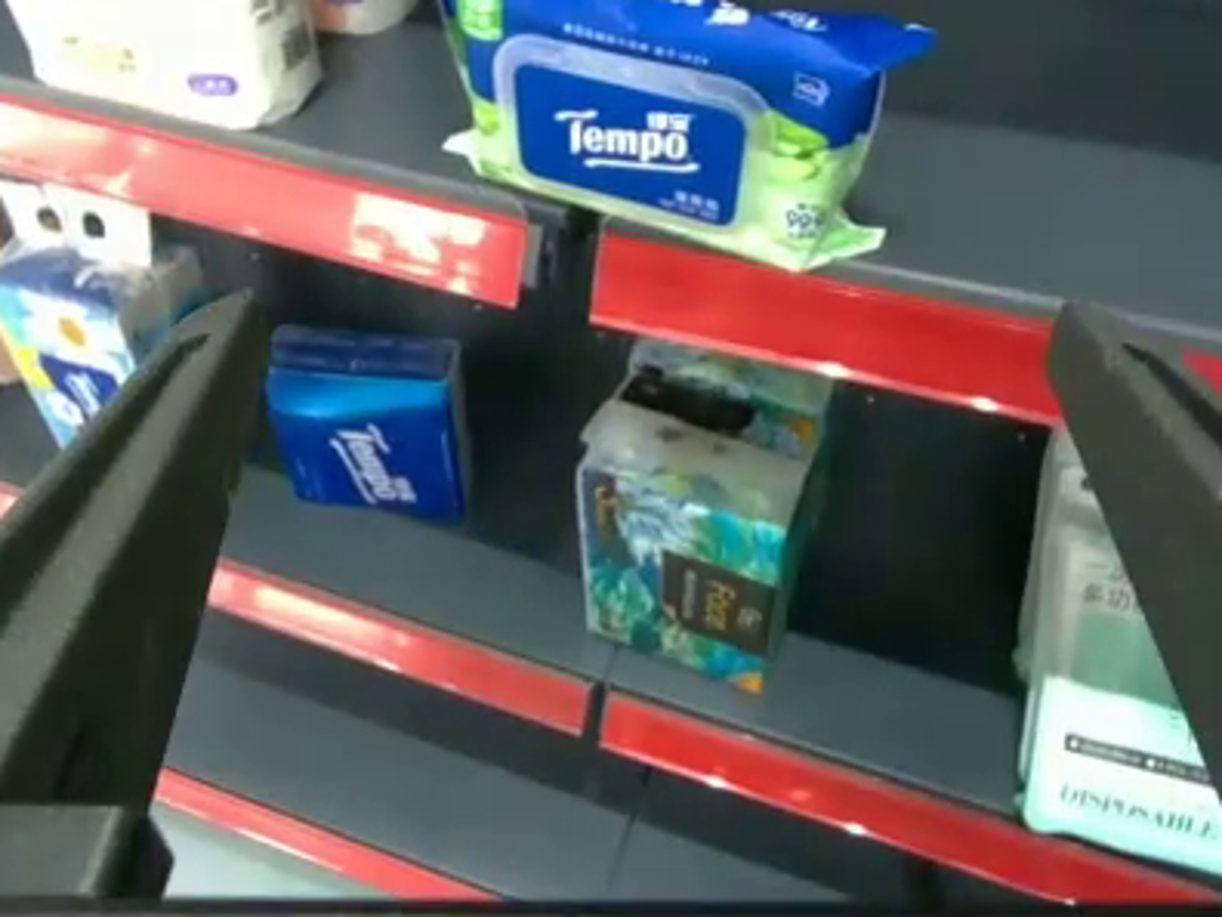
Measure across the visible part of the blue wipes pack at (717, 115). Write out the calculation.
Physical span ≈ 17.2 cm
Edges: (453, 54), (868, 150)
Span in the image = √((868 − 453)² + (150 − 54)²) = 426 px
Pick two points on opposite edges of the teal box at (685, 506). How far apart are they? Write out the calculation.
Physical span ≈ 13.8 cm
Edges: (579, 476), (795, 538)
Span in the image = √((795 − 579)² + (538 − 476)²) = 225 px
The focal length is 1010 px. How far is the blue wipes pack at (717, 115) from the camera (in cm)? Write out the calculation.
Distance from the camera = focal length × physical span / span in the image = 1010 × 17.2 / 426 = 40.8 cm
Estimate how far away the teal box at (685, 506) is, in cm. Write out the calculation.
Distance from the camera = focal length × physical span / span in the image = 1010 × 13.8 / 225 = 61.9 cm
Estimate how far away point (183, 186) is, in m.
0.522
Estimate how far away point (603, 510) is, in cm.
64.9
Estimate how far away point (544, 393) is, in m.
0.913
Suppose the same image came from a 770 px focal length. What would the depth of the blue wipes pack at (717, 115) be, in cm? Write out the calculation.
Distance from the camera = focal length × physical span / span in the image = 770 × 17.2 / 426 = 31.1 cm
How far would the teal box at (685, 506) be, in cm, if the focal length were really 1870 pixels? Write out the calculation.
Distance from the camera = focal length × physical span / span in the image = 1870 × 13.8 / 225 = 114.7 cm
